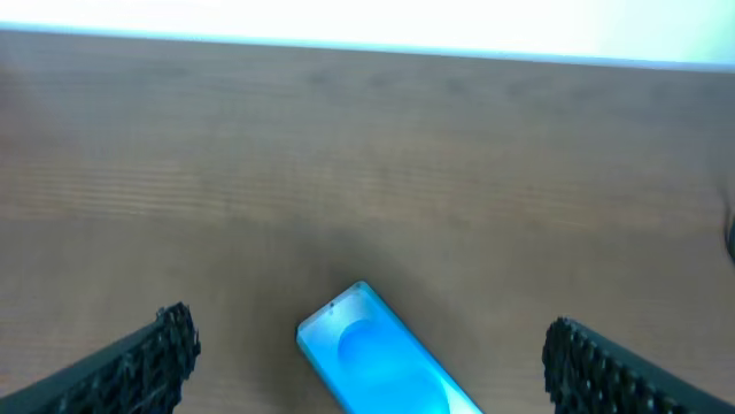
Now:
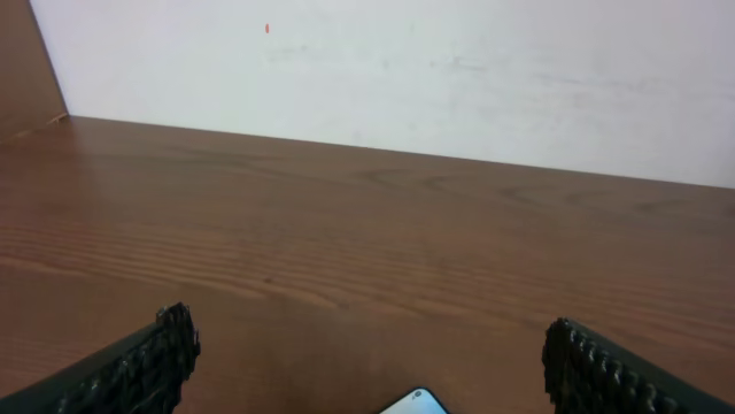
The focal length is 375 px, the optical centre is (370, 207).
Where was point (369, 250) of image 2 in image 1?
[318, 161]
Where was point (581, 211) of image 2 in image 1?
[519, 103]
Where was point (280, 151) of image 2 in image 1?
[223, 55]
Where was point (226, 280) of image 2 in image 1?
[190, 203]
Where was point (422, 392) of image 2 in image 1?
[361, 284]
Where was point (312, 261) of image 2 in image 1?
[267, 177]
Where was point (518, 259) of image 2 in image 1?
[453, 159]
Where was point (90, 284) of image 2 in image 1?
[65, 219]
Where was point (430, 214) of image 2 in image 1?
[375, 118]
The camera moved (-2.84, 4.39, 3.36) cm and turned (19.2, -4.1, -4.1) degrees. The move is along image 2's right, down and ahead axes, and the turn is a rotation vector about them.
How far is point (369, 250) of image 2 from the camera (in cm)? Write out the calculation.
In image 1: (318, 161)
Lens distortion: small
With the camera's turn undone = (318, 161) rotated by (-19.2, 4.1, 4.1) degrees = (344, 285)
Parallax in y = 285 - 250 = 35 px
Pixels from centre = 285 - 207 = 78 px
Depth = (focal length * move down - pixels from centre * move ahead) / parallax = (375 * 4.39 - 78 * 3.36) / 35 = (1646.25 - 262.08) / 35 = 1384.17 / 35 = 39.5 cm
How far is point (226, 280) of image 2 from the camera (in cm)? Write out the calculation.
In image 1: (190, 203)
Lens distortion: small
With the camera's turn undone = (190, 203) rotated by (-19.2, 4.1, 4.1) degrees = (211, 319)
Parallax in y = 319 - 280 = 39 px
Pixels from centre = 319 - 207 = 112 px
Depth = (focal length * move down - pixels from centre * move ahead) / parallax = (375 * 4.39 - 112 * 3.36) / 39 = (1646.25 - 376.32) / 39 = 1269.93 / 39 = 32.6 cm
